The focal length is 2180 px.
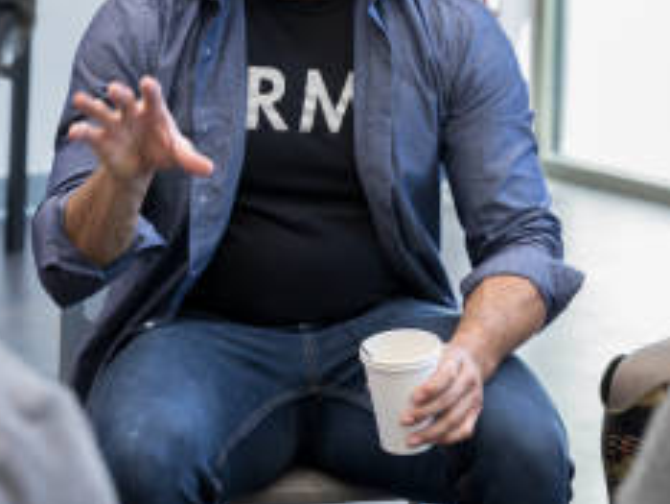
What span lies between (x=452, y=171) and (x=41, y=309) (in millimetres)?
2270

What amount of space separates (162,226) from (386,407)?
0.47 metres

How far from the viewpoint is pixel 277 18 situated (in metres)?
2.84

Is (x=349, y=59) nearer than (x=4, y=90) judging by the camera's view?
Yes

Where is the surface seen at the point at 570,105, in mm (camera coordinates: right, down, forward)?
(702, -437, 6487)

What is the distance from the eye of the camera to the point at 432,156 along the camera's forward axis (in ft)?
9.24

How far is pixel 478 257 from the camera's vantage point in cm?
283

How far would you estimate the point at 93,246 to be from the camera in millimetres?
2554

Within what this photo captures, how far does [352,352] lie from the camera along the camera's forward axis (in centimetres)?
269

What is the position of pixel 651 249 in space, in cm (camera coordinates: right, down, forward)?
(80, -1, 554)

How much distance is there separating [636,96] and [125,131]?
13.3ft

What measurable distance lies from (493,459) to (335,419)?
8.6 inches

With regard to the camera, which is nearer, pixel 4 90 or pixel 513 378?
pixel 513 378

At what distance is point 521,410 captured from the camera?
2.58 meters

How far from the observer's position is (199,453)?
8.16 ft

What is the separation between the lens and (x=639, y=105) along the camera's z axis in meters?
6.27

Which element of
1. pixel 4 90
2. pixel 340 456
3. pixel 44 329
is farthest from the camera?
pixel 4 90

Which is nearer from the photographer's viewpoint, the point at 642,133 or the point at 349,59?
the point at 349,59

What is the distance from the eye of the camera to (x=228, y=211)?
2.75 m

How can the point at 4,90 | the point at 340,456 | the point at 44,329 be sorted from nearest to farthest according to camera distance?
the point at 340,456 < the point at 44,329 < the point at 4,90

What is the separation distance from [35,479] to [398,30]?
1.73 meters

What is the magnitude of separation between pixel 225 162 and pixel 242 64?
0.14 meters

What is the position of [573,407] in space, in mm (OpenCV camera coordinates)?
(461, 299, 4231)
